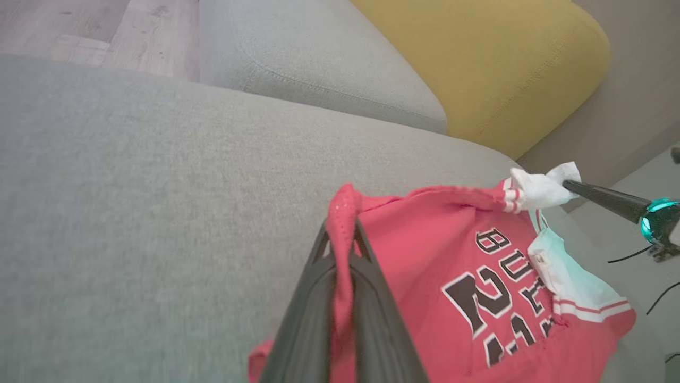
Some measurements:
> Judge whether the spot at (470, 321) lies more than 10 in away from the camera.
no
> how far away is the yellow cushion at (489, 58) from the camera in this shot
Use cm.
Maybe 64.7 cm.
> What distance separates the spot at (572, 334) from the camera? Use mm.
The spot at (572, 334) sits about 222 mm away.
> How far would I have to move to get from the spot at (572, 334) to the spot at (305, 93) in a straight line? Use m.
My estimate is 0.467 m.
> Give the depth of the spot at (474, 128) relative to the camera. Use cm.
It's roughly 69.4 cm from the lens.
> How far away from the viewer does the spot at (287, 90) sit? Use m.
Roughly 0.434 m from the viewpoint.
